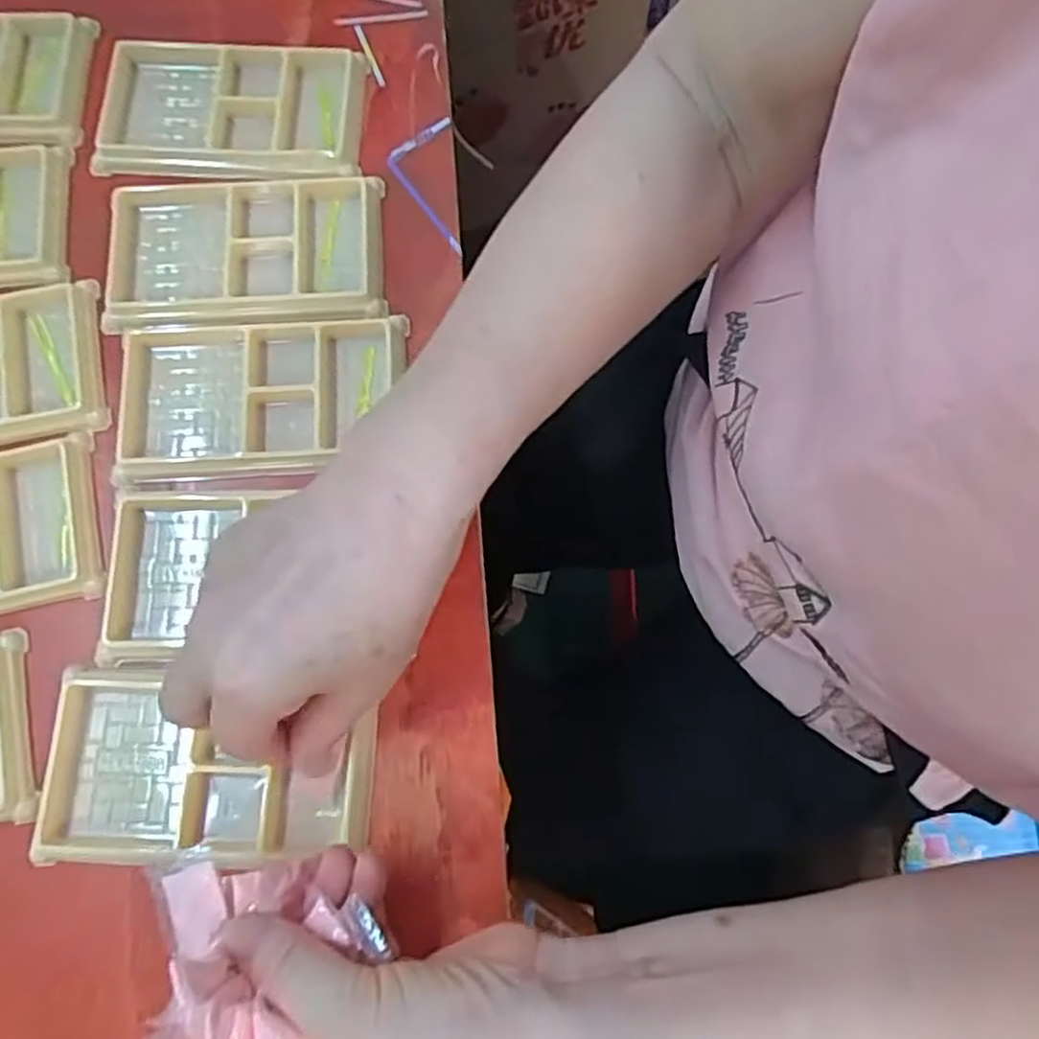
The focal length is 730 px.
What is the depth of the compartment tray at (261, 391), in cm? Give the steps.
Edges: (121, 387), (405, 369)
True size ~ 13.8 cm
Apparent size = sqrt((405 - 121)**2 + (387 - 369)**2) = 285 px
Depth = focal length * true size / apparent size = 730 * 13.8 / 285 = 35.3 cm
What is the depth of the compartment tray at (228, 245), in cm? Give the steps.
Edges: (106, 266), (383, 254)
True size ~ 14.0 cm
Apparent size = sqrt((383 - 106)**2 + (266 - 254)**2) = 277 px
Depth = focal length * true size / apparent size = 730 * 14.0 / 277 = 36.9 cm
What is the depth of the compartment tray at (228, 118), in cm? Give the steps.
Edges: (102, 103), (364, 112)
True size ~ 13.9 cm
Apparent size = sqrt((364 - 102)**2 + (112 - 103)**2) = 262 px
Depth = focal length * true size / apparent size = 730 * 13.9 / 262 = 38.7 cm
